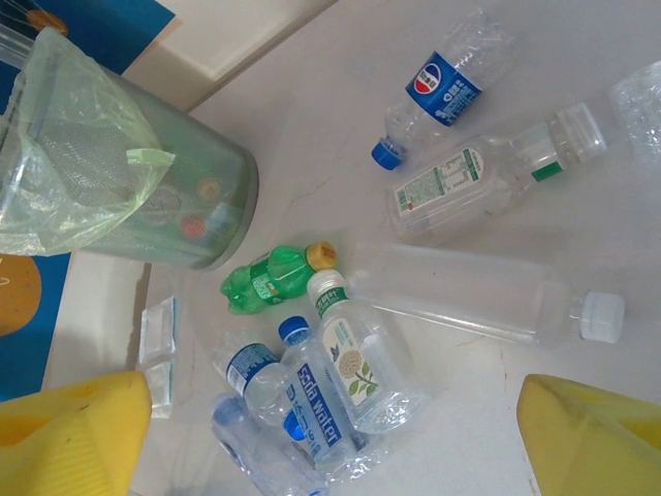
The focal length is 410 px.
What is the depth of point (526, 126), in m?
0.34
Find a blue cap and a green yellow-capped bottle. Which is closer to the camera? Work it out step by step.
Blue cap: at (290, 424), depth ≈ 39.4 cm
Green yellow-capped bottle: at (276, 278), depth ≈ 43.7 cm
Depths: 39.4 < 43.7
Closer: blue cap
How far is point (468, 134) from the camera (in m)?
0.38
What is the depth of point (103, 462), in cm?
7.7
